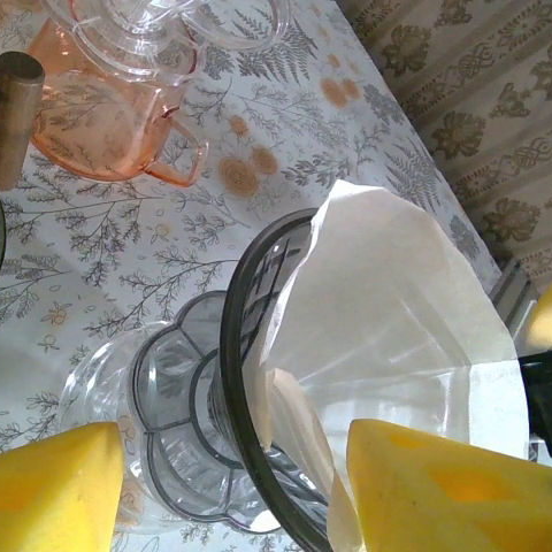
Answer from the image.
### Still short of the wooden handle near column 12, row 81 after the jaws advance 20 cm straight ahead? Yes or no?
no

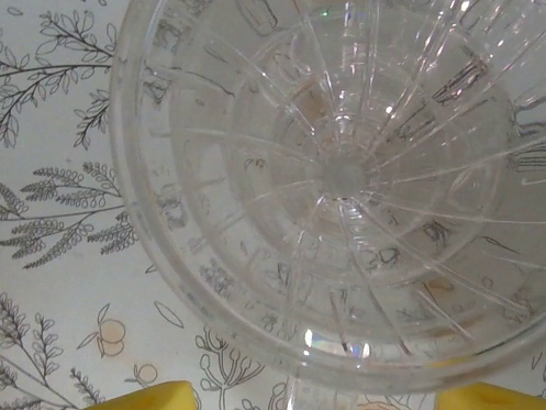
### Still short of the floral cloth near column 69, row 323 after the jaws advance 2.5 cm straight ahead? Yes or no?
yes

